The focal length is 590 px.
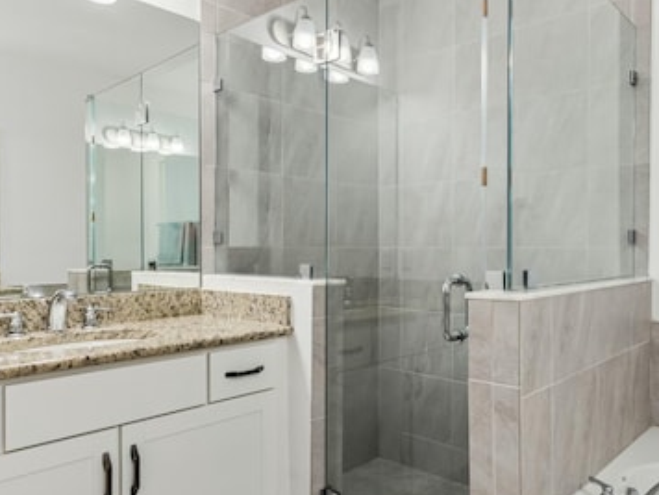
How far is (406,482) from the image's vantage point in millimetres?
2030

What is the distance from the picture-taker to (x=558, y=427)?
1.47 meters

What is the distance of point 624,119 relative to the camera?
6.85ft

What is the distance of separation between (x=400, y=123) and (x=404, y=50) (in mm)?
285

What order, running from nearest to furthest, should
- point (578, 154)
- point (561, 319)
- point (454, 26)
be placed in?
1. point (561, 319)
2. point (578, 154)
3. point (454, 26)

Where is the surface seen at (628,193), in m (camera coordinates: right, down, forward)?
(1.13, -0.20, 2.11)

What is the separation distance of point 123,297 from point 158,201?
1.29ft

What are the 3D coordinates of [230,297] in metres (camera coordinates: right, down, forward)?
(-0.36, 0.19, 2.28)

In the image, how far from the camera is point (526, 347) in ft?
4.46

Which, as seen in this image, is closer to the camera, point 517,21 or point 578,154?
point 517,21

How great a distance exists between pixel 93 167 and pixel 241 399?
3.22 ft

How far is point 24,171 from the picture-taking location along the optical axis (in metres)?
2.04

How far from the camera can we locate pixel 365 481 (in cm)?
206

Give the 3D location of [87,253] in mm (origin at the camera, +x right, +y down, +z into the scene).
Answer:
(-835, 22, 2182)

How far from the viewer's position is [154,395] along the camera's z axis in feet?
5.45

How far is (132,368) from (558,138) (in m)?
1.39

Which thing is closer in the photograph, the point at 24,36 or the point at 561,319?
the point at 561,319

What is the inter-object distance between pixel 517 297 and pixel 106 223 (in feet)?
5.01

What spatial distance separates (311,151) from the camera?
87.5 inches

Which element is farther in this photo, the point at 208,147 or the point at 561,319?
the point at 208,147

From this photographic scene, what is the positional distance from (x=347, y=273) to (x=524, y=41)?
97 centimetres

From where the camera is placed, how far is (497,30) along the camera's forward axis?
1.59 metres

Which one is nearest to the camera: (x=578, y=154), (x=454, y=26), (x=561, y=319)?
(x=561, y=319)
